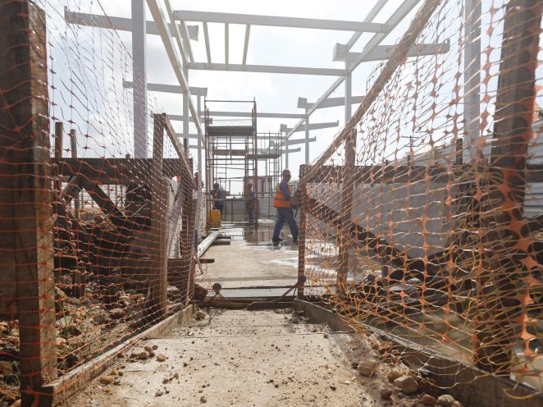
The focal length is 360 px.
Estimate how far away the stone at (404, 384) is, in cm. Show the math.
Edges: (393, 384), (418, 384)
Actual size ≈ 12.4 cm
Size in pixels = 418 - 393 = 25 px
Depth = focal length · actual size / size in pixels = 360 · 12.4 / 25 = 178.6 cm
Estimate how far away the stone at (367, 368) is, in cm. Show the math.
Edges: (356, 368), (377, 368)
Actual size ≈ 11.7 cm
Size in pixels = 377 - 356 = 21 px
Depth = focal length · actual size / size in pixels = 360 · 11.7 / 21 = 200.6 cm
